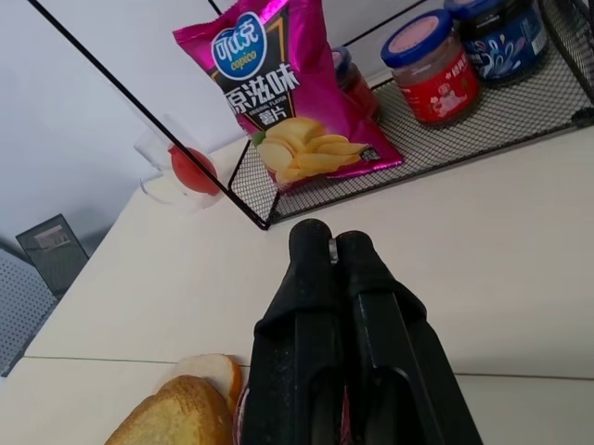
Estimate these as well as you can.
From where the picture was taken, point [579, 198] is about 8 in away.
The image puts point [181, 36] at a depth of 12 in.
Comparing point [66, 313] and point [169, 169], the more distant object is point [66, 313].
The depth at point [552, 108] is 10 in.
